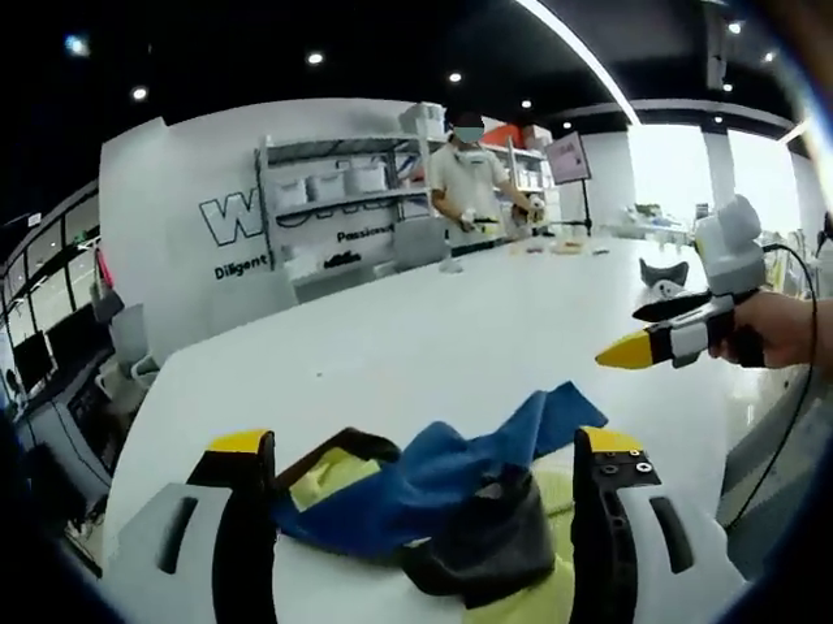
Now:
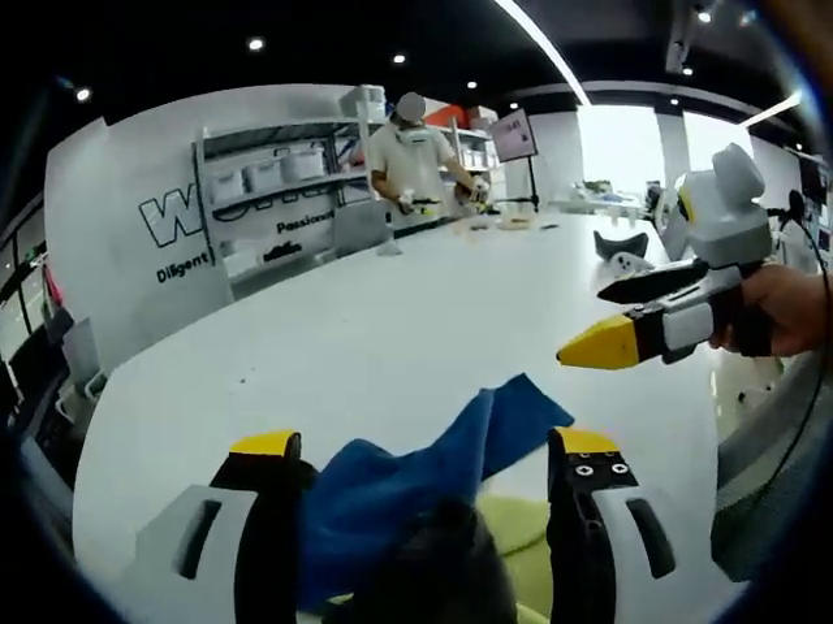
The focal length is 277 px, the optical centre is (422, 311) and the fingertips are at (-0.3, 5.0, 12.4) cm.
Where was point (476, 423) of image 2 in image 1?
[530, 417]
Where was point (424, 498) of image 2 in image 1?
[491, 465]
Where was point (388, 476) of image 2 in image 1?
[462, 451]
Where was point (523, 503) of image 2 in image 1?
[563, 478]
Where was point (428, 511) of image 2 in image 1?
[495, 473]
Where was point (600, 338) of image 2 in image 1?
[625, 346]
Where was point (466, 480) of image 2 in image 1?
[522, 456]
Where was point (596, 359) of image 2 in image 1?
[622, 361]
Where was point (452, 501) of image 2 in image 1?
[513, 466]
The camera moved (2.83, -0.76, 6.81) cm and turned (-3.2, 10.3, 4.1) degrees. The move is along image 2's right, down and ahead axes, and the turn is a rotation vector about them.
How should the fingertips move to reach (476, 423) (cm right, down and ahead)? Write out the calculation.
In image 1: (530, 417)
Lens distortion: too large to triangulate
Depth: about 21.6 cm
Right of the camera: about 4.5 cm
Down from the camera: about 9.4 cm
Offset = (right, down, depth) - fingertips = (4.5, 9.4, 21.6) - (-0.3, 5.0, 12.4) = (4.8, 4.4, 9.2) cm
Between the fingers? no
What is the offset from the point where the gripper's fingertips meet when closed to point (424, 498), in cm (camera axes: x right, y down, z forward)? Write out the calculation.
In image 1: (491, 465)
Lens distortion: too large to triangulate
Depth: about 16.0 cm
Right of the camera: about 0.1 cm
Down from the camera: about 13.0 cm
Offset = (right, down, depth) - fingertips = (0.1, 13.0, 16.0) - (-0.3, 5.0, 12.4) = (0.4, 8.0, 3.6) cm
Between the fingers? no
